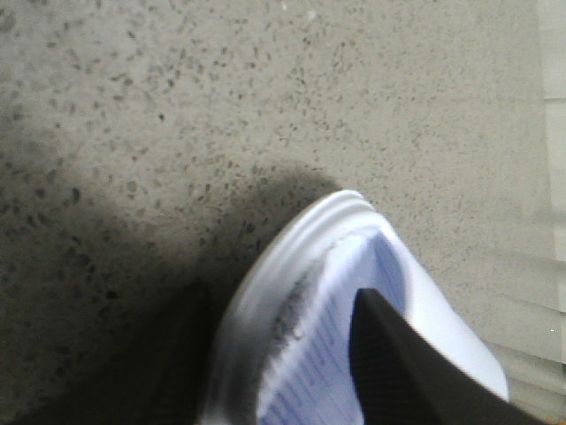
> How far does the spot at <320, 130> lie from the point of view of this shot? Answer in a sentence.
From the lens, the spot at <320, 130> is about 16.0 cm away.
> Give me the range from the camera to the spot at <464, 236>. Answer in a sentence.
The z-distance from the camera to the spot at <464, 236> is 29.2 cm.
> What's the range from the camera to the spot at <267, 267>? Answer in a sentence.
The spot at <267, 267> sits 11.3 cm from the camera.
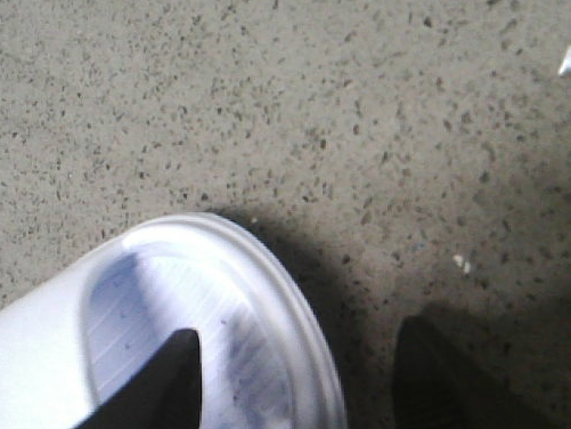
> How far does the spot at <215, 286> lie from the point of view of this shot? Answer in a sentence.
From the lens, the spot at <215, 286> is about 14.5 cm away.
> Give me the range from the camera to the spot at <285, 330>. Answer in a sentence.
The z-distance from the camera to the spot at <285, 330> is 12.0 cm.
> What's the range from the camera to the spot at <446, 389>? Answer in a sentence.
The spot at <446, 389> sits 8.4 cm from the camera.
